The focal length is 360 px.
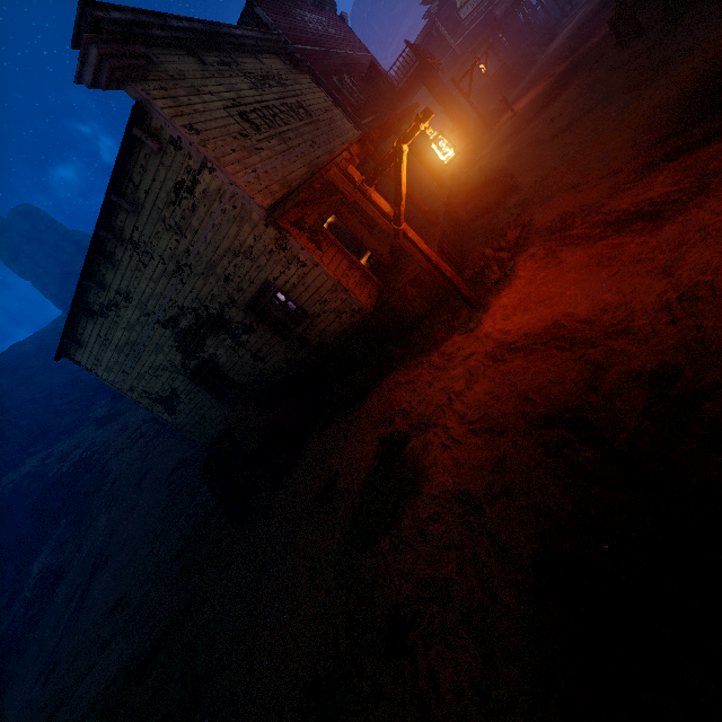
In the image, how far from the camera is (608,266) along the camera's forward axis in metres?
4.80

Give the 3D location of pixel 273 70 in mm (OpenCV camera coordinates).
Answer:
(-2955, -9820, 12203)

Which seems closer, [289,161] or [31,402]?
[289,161]

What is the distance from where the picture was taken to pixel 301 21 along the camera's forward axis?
1820 centimetres

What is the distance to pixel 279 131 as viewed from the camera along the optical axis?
10234 mm

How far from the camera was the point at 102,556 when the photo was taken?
17750 millimetres

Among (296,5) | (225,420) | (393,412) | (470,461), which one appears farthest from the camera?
(296,5)

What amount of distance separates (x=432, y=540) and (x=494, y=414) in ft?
5.55

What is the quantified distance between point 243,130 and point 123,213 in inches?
140

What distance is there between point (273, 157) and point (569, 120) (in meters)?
8.41

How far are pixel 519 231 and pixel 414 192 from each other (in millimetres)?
4013

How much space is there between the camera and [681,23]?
864 centimetres

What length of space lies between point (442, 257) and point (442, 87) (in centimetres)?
1999

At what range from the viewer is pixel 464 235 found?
1033 cm

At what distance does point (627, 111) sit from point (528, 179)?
2.34 metres

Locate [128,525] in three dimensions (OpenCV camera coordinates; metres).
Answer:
(-11.49, 8.10, 17.81)

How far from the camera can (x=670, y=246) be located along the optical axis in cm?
418

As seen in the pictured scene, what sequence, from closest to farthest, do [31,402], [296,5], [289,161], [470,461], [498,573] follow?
[498,573] < [470,461] < [289,161] < [296,5] < [31,402]

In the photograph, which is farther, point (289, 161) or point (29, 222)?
point (29, 222)

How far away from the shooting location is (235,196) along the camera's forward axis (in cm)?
777

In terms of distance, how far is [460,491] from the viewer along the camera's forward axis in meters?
4.12

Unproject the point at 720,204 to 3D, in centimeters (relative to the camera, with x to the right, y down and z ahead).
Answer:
(402, -175, 404)

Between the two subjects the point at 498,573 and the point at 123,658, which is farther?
the point at 123,658
